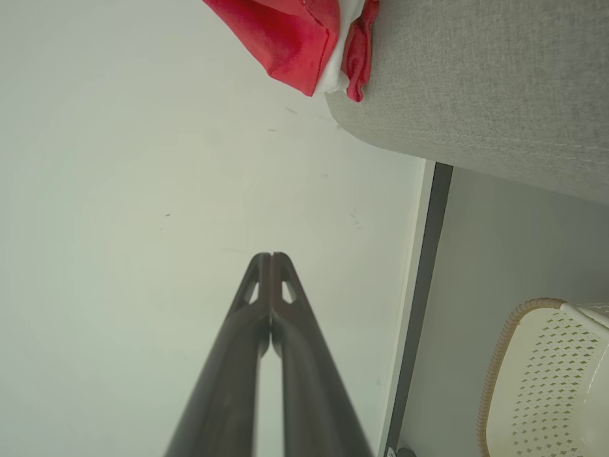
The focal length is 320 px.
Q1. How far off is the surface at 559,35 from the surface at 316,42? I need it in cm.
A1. roughly 16 cm

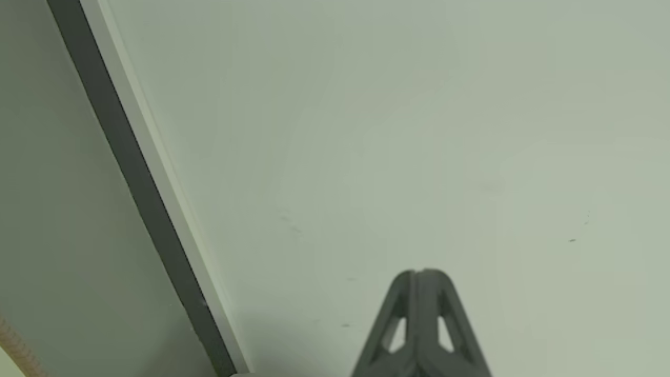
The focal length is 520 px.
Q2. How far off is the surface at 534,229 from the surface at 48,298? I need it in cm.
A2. roughly 61 cm

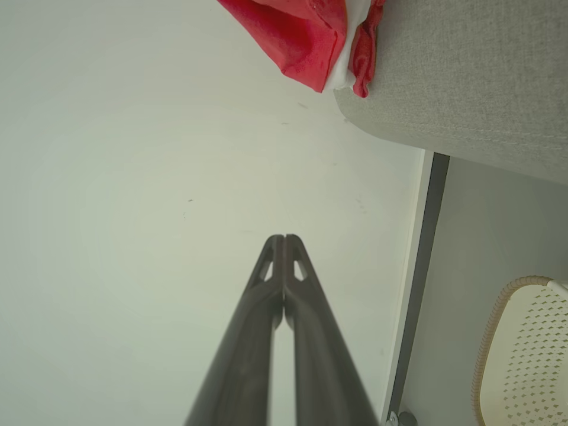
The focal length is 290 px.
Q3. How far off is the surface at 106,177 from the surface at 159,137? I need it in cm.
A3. roughly 14 cm

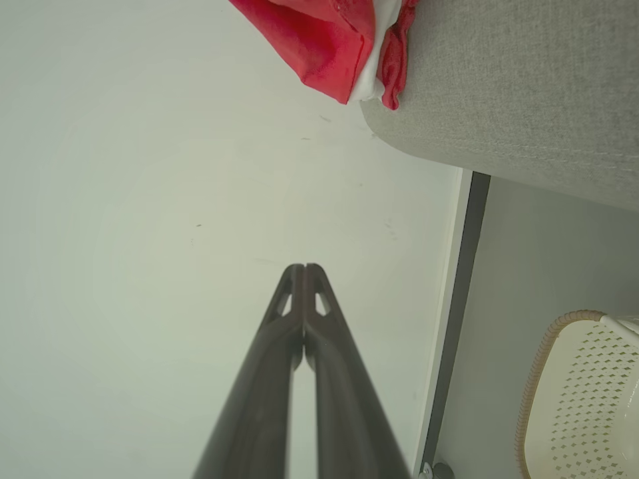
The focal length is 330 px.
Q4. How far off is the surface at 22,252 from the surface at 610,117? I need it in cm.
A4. roughly 82 cm

